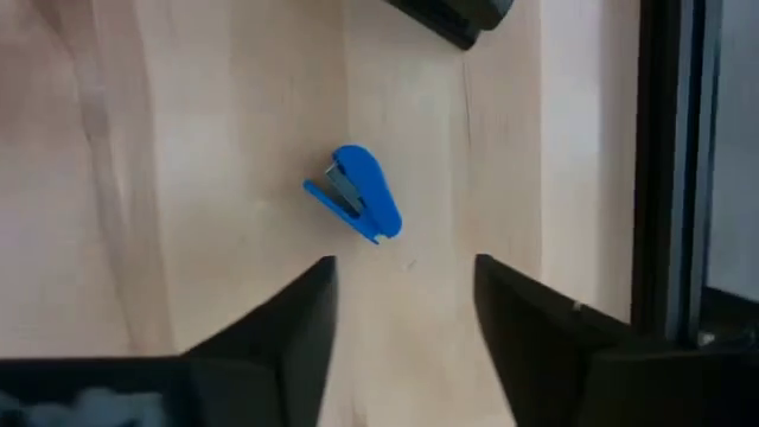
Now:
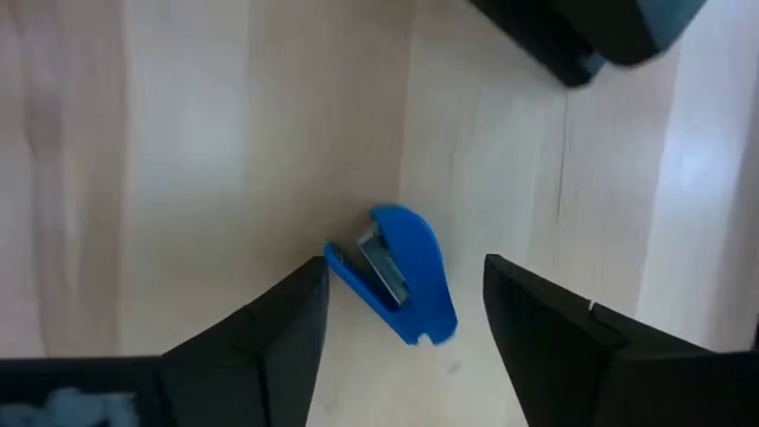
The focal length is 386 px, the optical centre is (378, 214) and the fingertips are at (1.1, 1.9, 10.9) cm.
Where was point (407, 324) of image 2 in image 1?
[367, 226]
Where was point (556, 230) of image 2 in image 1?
[469, 151]
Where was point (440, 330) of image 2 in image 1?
[391, 228]
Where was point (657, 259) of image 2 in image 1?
[550, 173]
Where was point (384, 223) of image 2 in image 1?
[342, 158]
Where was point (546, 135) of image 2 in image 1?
[451, 85]
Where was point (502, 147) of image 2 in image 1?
[420, 96]
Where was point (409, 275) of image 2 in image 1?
[363, 191]
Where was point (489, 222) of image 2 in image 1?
[418, 148]
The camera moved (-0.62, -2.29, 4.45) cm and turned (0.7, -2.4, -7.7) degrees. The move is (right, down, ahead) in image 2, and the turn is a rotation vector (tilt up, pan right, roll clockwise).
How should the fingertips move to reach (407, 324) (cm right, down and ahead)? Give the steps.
Same point in image 1: (367, 226)
Lens distortion: small
Without the rotation = (367, 226) rotated by (-0.7, 2.4, 7.7) degrees = (381, 230)
Disparity in y = 230 - 324 = -94 px
Pixels from centre = 230 - 214 = 16 px
Depth = (focal length · move down - pixels from centre · move ahead) / disparity = (386 · (-2.29) - 16 · 4.45) / (-94) = (-883.94 - 71.2) / (-94) = -955.14 / (-94) = 10.2 cm
Right of the camera = (x - centre x) · depth / focal length = (407 - 378) · 10.2 / 386 = 0.8 cm
Down from the camera = (y - centre y) · depth / focal length = (324 - 214) · 10.2 / 386 = 2.9 cm
Offset = (right, down, depth) - fingertips = (0.8, 2.9, 10.2) - (1.1, 1.9, 10.9) = (-0.3, 1.0, -0.7) cm
Between the fingers? yes
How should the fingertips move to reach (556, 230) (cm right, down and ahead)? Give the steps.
Same point in image 1: (469, 151)
Lens distortion: small
Without the rotation = (469, 151) rotated by (-0.7, 2.4, 7.7) degrees = (493, 169)
Disparity in x = 493 - 556 = -63 px
Pixels from centre = 493 - 378 = 115 px
Depth = (focal length · move right - pixels from centre · move ahead) / disparity = (386 · (-0.62) - 115 · 4.45) / (-63) = (-239.32 - 511.75) / (-63) = -751.07 / (-63) = 11.9 cm
Right of the camera = (x - centre x) · depth / focal length = (556 - 378) · 11.9 / 386 = 5.5 cm
Down from the camera = (y - centre y) · depth / focal length = (230 - 214) · 11.9 / 386 = 0.5 cm
Offset = (right, down, depth) - fingertips = (5.5, 0.5, 11.9) - (1.1, 1.9, 10.9) = (4.4, -1.4, 1.0) cm
Between the fingers? maybe
